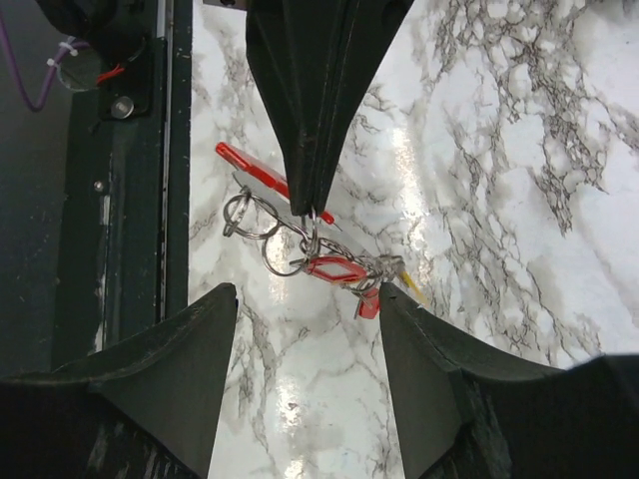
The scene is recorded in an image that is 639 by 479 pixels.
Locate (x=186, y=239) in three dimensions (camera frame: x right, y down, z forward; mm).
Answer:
(-151, -3, 434)

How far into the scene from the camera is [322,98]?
0.132m

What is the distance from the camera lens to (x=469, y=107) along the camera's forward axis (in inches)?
15.96

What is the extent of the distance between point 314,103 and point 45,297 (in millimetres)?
455

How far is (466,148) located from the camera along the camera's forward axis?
396mm

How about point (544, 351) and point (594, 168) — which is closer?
point (544, 351)

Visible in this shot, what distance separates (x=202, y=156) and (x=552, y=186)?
0.370m

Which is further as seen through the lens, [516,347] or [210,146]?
[210,146]

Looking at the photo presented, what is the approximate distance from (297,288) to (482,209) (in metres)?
0.199

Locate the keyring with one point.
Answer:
(311, 238)

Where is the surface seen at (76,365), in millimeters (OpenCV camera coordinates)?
(-48, 24, 76)

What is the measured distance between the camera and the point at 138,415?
71 mm

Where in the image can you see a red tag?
[335, 267]

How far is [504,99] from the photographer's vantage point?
40.0 cm

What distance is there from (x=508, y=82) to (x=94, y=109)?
0.489 metres

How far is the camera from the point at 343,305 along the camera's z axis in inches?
15.12

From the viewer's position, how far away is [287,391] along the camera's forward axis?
0.376 metres

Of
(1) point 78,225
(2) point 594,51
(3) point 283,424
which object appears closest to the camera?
(3) point 283,424

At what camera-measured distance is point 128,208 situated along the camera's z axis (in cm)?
45.2
